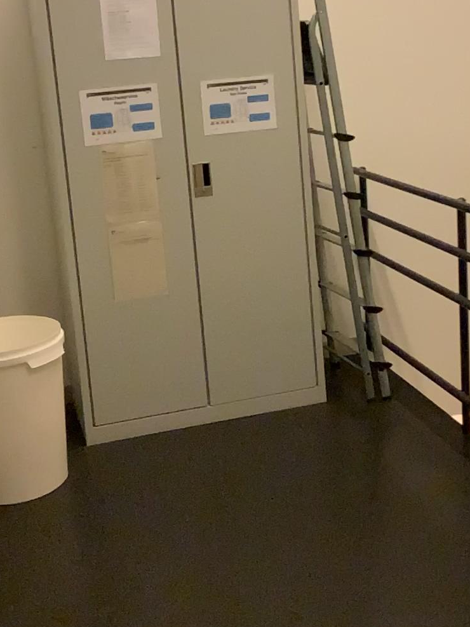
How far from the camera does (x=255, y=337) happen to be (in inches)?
162

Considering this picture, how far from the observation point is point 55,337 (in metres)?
3.68

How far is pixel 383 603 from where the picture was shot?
9.32ft

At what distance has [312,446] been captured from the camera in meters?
3.87

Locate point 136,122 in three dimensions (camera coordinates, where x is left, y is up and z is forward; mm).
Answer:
(373, 716, 3753)

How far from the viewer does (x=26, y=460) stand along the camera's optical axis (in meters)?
3.61

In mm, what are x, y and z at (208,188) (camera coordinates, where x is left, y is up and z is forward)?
(107, 483, 3918)

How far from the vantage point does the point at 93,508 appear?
3.51 meters

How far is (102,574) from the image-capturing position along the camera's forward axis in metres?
3.09

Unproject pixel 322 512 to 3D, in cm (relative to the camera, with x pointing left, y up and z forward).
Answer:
(-28, -63, 336)

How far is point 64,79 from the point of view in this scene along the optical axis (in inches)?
144

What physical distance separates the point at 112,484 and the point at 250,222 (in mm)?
1119

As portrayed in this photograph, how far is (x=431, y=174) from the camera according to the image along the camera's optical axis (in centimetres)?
474
